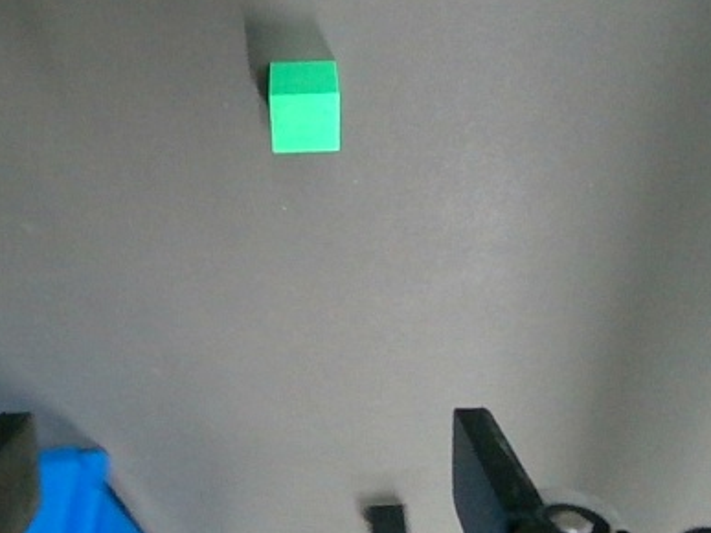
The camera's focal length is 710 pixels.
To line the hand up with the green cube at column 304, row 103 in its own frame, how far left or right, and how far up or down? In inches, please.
You'd move 0.6 inches right and 3.4 inches up.
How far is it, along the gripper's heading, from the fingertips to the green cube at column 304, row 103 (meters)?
Approximately 0.198 meters.
